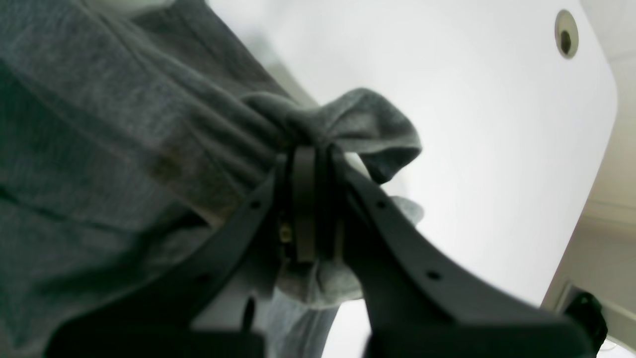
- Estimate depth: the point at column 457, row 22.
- Looks like 26.8 cm.
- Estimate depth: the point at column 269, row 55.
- Looks like 19.4 cm.
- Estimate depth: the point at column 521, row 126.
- Looks like 33.6 cm.
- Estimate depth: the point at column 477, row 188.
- Looks like 31.5 cm.
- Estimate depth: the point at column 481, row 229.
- Looks like 32.9 cm.
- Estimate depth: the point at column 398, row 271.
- Looks like 6.2 cm.
